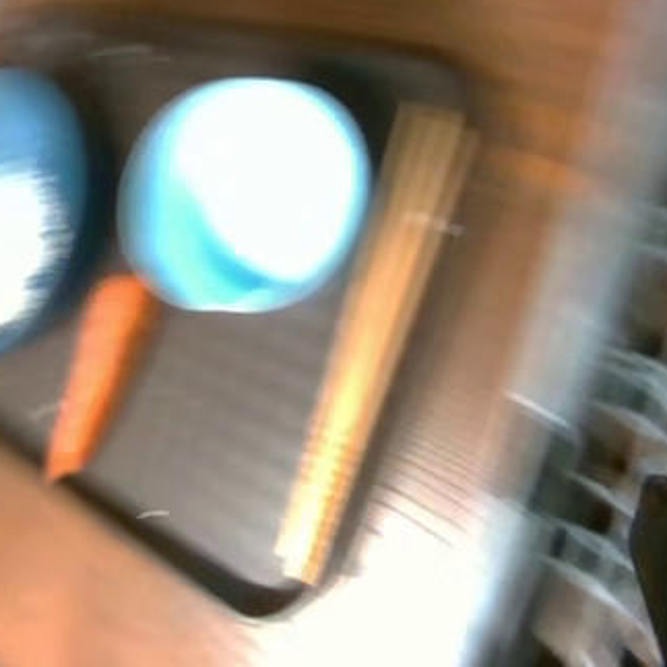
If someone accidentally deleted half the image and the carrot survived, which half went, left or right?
right
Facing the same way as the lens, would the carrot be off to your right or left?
left
